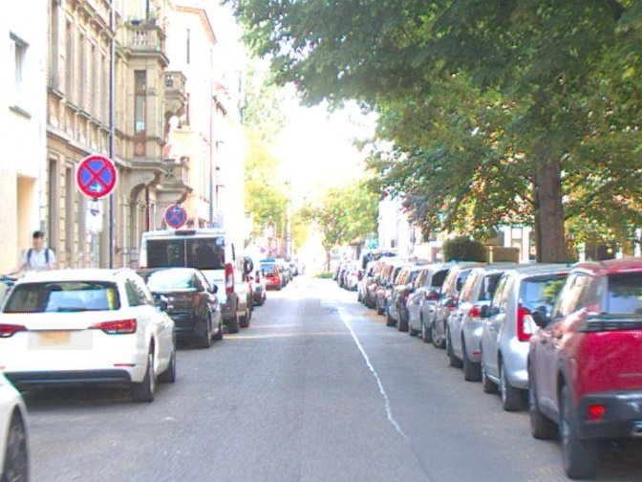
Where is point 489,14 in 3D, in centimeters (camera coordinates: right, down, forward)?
(314, -399, 2863)

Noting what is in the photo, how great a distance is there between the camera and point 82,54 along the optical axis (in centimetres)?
4212

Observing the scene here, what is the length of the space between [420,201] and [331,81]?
104 feet

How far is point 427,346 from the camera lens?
2849 cm

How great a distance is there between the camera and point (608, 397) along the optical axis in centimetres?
1087

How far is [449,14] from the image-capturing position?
92.7 feet

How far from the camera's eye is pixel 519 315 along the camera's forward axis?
1614 cm

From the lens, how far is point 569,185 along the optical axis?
55254 mm

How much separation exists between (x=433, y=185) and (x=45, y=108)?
2258cm

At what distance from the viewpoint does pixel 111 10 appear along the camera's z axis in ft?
154

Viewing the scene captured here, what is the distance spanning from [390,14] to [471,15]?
59.5 inches

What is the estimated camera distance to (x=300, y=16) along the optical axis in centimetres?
2975

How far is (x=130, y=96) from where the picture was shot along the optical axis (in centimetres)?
5163

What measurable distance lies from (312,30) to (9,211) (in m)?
6.97

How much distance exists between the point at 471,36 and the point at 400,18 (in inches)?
65.0

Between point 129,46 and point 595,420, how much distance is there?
4229cm

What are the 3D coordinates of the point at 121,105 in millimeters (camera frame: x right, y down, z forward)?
(-6473, -4181, 50268)

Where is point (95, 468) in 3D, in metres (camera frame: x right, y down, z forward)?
(-1.73, 1.65, 11.81)

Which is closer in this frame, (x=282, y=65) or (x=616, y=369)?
(x=616, y=369)
